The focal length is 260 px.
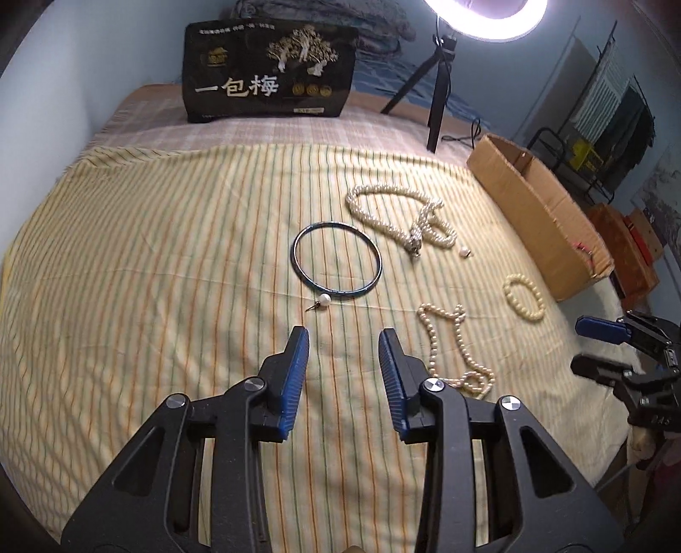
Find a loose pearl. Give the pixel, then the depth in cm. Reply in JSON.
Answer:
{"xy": [464, 252], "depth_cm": 23.4}

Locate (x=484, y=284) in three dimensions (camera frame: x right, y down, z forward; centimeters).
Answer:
(13.5, 1.5, 22.1)

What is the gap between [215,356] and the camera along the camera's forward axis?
0.453ft

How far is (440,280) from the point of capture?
211mm

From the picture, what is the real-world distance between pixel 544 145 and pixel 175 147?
2224mm

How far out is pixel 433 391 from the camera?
73 millimetres

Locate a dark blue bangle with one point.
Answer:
[337, 260]

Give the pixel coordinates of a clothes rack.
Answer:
(605, 123)

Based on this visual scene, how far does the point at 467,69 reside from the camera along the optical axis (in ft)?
4.074

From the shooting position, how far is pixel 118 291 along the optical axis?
0.136 metres

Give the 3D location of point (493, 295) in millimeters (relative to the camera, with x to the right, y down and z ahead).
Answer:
(143, 25, 217)

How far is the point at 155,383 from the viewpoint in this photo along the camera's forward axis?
0.382 feet

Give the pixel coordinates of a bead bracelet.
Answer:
(525, 297)

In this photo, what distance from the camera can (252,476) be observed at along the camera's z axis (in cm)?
4.3

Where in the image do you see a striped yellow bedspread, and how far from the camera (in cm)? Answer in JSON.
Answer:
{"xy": [149, 277], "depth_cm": 15.0}

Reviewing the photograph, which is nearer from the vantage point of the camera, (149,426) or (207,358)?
(149,426)

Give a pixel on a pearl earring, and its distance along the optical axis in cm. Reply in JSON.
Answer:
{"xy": [324, 301], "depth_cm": 17.4}

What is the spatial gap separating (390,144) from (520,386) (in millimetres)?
331

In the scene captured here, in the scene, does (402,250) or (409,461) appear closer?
(409,461)

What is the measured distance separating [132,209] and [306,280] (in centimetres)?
17.0

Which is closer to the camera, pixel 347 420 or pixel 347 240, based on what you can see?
pixel 347 420

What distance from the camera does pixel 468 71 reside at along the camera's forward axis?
124.9 centimetres

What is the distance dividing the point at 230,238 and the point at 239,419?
5.96 inches
